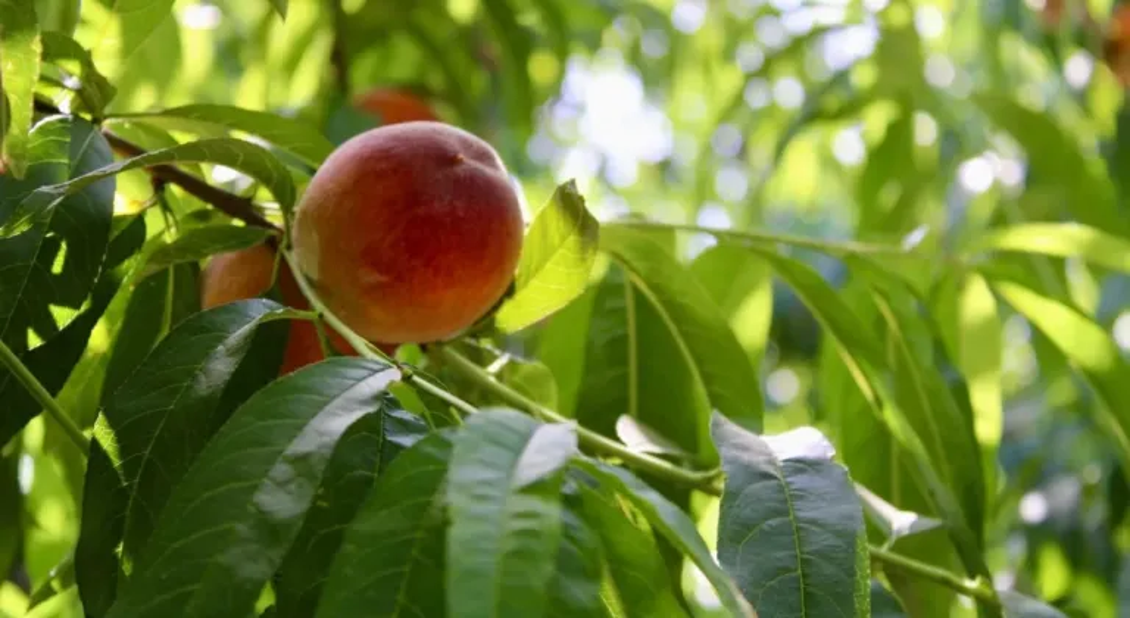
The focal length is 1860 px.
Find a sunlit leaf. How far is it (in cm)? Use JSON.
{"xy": [166, 431], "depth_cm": 52.9}
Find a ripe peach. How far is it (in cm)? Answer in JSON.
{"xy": [411, 231], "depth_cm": 59.4}
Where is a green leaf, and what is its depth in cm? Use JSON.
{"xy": [243, 122], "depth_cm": 64.7}
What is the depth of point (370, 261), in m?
0.594
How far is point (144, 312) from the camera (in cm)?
62.9
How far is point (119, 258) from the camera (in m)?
0.597
